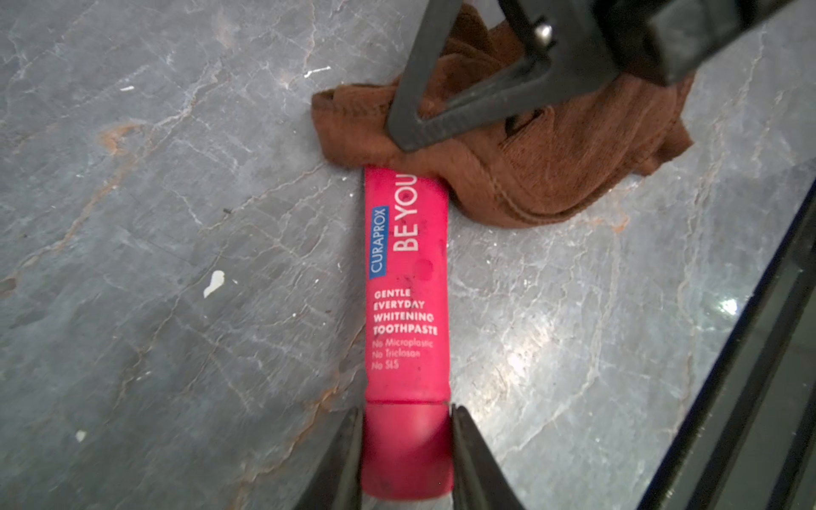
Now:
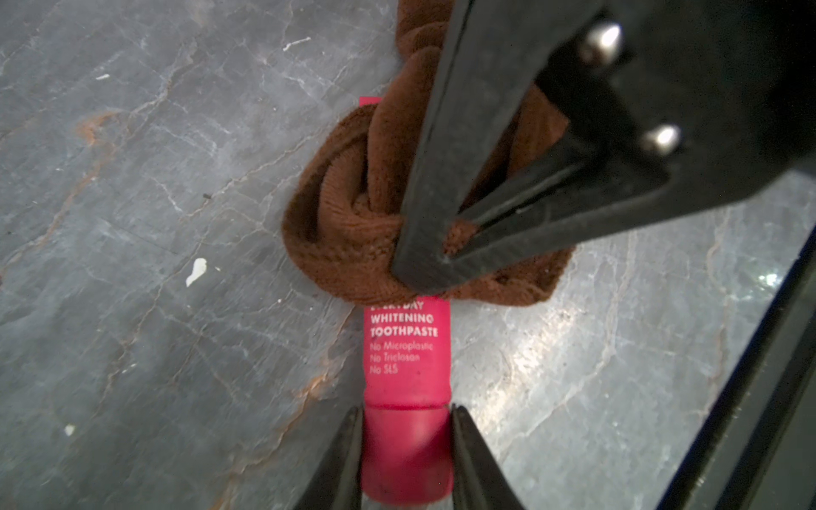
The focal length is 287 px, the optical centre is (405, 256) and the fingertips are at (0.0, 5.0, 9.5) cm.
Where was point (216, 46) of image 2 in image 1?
[241, 68]
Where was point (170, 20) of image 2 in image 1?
[196, 39]
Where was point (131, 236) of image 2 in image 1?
[150, 245]
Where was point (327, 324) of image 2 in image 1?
[338, 339]
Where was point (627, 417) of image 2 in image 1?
[608, 434]
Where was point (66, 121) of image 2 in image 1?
[89, 129]
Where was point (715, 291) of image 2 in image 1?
[684, 322]
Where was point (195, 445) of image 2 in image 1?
[208, 453]
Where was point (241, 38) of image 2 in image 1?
[265, 61]
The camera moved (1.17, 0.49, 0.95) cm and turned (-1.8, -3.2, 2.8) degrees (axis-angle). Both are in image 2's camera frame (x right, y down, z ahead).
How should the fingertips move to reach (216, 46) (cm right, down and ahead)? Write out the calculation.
In image 1: (241, 68)
Lens distortion: small
Without the rotation = (241, 68) rotated by (1.8, 3.2, -2.8) degrees = (250, 69)
Shift in x = 250 − 216 = 34 px
Pixels from centre = 250 − 405 = -155 px
Depth = (focal length × move right − pixels from centre × move ahead) / shift = (287 × 1.17 − (-155) × 0.95) / 34 = (335.79 − (-147.25)) / 34 = 483.04 / 34 = 14.2 cm
Right of the camera ≈ -9.4 cm
Down from the camera ≈ -9.8 cm
From the fingertips = (right, down, depth) − fingertips = (-9.4, -9.8, 14.2) − (0.0, 5.0, 9.5) = (-9.4, -14.8, 4.7) cm
Is that point where the fingertips would close? no
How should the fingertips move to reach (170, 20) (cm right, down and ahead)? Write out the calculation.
In image 1: (196, 39)
Lens distortion: small
Without the rotation = (196, 39) rotated by (1.8, 3.2, -2.8) degrees = (205, 43)
Shift in x = 205 − 170 = 35 px
Pixels from centre = 205 − 405 = -200 px
Depth = (focal length × move right − pixels from centre × move ahead) / shift = (287 × 1.17 − (-200) × 0.95) / 35 = (335.79 − (-190)) / 35 = 525.79 / 35 = 15.0 cm
Right of the camera ≈ -12.4 cm
Down from the camera ≈ -11.7 cm
From the fingertips = (right, down, depth) − fingertips = (-12.4, -11.7, 15.0) − (0.0, 5.0, 9.5) = (-12.4, -16.7, 5.5) cm
Is that point where the fingertips would close? no
